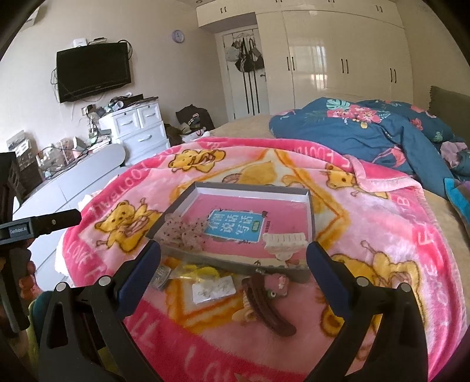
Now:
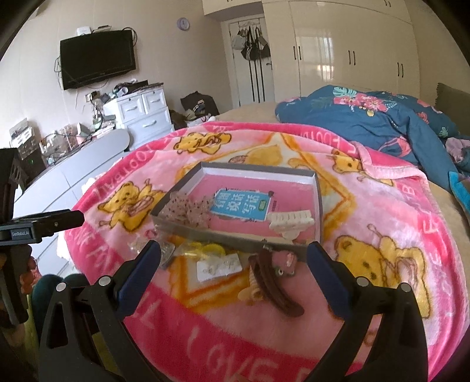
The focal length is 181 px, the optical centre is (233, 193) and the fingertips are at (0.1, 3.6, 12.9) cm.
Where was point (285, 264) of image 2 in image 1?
[277, 287]
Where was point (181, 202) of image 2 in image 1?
[176, 225]
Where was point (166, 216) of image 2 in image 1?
[161, 239]
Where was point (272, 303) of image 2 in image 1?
[265, 324]
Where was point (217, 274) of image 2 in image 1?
[212, 297]
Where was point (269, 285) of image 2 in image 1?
[261, 307]
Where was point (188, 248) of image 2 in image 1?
[183, 271]
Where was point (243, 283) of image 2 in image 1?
[237, 305]
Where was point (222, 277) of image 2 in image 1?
[217, 299]
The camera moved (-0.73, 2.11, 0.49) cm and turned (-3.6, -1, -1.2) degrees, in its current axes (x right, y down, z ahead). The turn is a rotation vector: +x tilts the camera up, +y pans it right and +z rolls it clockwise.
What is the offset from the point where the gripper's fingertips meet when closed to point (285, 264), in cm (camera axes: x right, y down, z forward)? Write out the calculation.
Same point in image 1: (277, 287)
Lens distortion: too large to triangulate
Estimated depth ≈ 22.2 cm
Right of the camera ≈ 7.0 cm
Down from the camera ≈ 9.6 cm
Offset = (right, down, depth) − fingertips = (7.0, 9.6, 22.2) − (0.1, 3.6, 12.9) = (6.9, 6.0, 9.3) cm
Would the fingertips close on that exact spot? no
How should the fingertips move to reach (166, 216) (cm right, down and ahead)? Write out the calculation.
Same point in image 1: (161, 239)
Lens distortion: small
Without the rotation = (161, 239) rotated by (3.6, 1, 1.2) degrees = (165, 225)
Parallax in y = 225 − 216 = 9 px, too small to triangulate
Estimated depth ≈ 30.7 cm
Right of the camera ≈ -12.0 cm
Down from the camera ≈ 4.2 cm
Offset = (right, down, depth) − fingertips = (-12.0, 4.2, 30.7) − (0.1, 3.6, 12.9) = (-12.1, 0.6, 17.8) cm
Would the fingertips close on that exact spot? no
